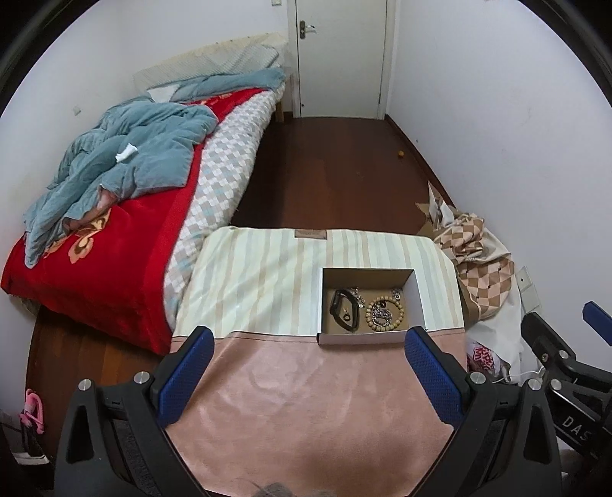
Which of pixel column 372, row 444 and pixel column 383, row 79 is at the front, depth-wise?
pixel column 372, row 444
What's the distance to pixel column 238, row 96 from the camera position?
approx. 117.5 cm
How far away from the viewer does pixel column 312, row 205 sit?
approx. 126.3 cm
Estimate the distance from the camera to pixel column 292, row 450.
approx. 28.2 cm
need distance pixel column 355, row 258 to pixel column 292, row 450
approx. 39.6 cm
From pixel column 312, row 205, how far is pixel column 383, row 79?
approx. 161.8 cm
